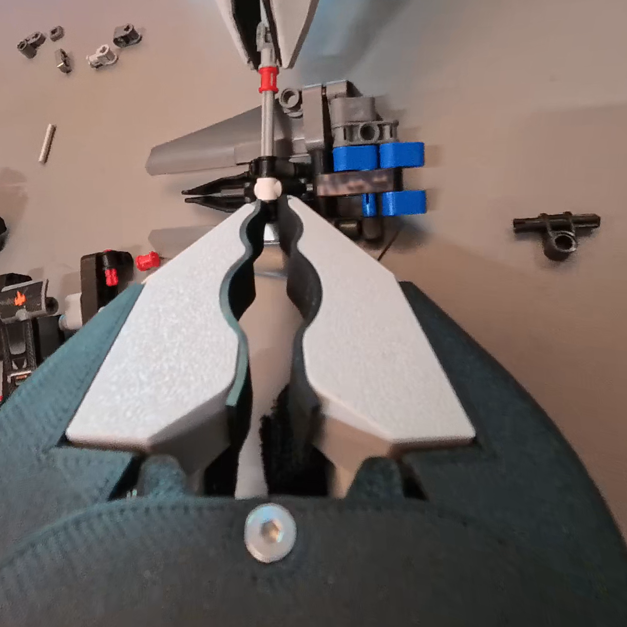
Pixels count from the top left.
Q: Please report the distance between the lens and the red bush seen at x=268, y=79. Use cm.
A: Around 13.5 cm.
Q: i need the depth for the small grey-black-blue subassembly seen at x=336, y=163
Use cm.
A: Looks like 14.0 cm.
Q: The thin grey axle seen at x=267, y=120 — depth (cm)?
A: That's 13.7 cm.
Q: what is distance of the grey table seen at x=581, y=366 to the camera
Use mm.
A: It's 139 mm away.
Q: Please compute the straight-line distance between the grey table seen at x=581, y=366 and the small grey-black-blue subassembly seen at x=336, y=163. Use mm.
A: ~99 mm
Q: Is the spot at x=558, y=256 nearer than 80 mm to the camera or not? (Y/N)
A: N
